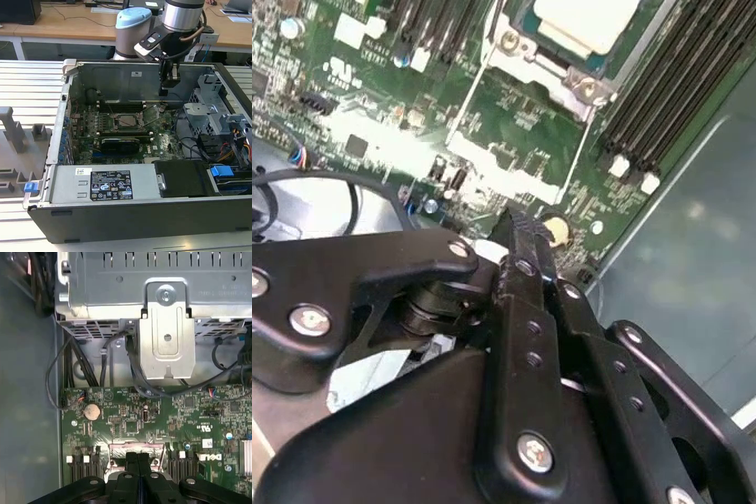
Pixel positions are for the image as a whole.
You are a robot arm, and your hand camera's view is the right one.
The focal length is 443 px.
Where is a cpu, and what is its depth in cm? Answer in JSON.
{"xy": [586, 20], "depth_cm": 20.5}
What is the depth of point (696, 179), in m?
0.23
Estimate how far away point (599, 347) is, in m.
0.10
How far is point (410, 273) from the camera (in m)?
0.10
